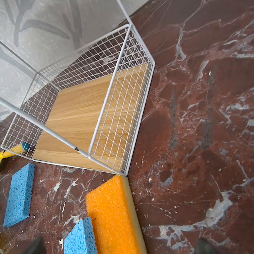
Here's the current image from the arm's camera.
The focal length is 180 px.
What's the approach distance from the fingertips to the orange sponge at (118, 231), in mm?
Around 88 mm
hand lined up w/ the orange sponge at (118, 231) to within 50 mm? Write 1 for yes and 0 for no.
0
